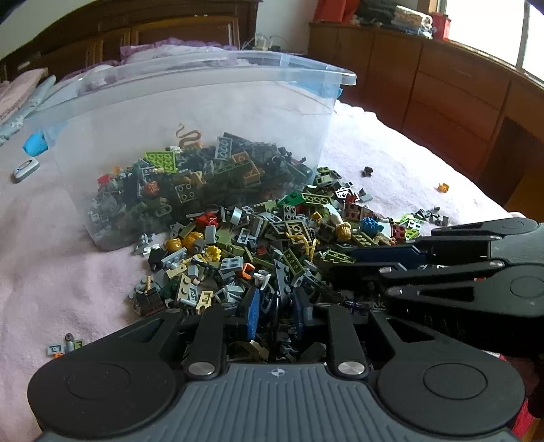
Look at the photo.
Input: What's the range from the camera to the point at (254, 351)? Use a full sentence.
Output: The camera depth at the point at (254, 351) is 5.3 inches.
Input: Which sits in front relative to the camera, the point at (134, 166) or the point at (207, 204)? Use a full sentence.
Output: Measured from the camera, the closer of the point at (134, 166) and the point at (207, 204) is the point at (134, 166).
Input: Which is closer to where the photo was taken from, the point at (385, 91) or the point at (281, 171)? Use a full sentence.
Output: Looking at the point at (385, 91) and the point at (281, 171), the camera sits closer to the point at (281, 171).
Input: What is the distance between the camera and the point at (165, 75)? Use a full sentence.
Output: The distance between the camera and the point at (165, 75) comes out to 4.8 inches.
Input: Guess how far the point at (384, 105) is from the lens. Use a full sentence.
Output: The distance between the lens and the point at (384, 105) is 49.1 inches.
Input: Tell me how far it is between the point at (134, 166) and the point at (385, 91). Use a full sentence.
Output: The point at (134, 166) and the point at (385, 91) are 58.1 inches apart.
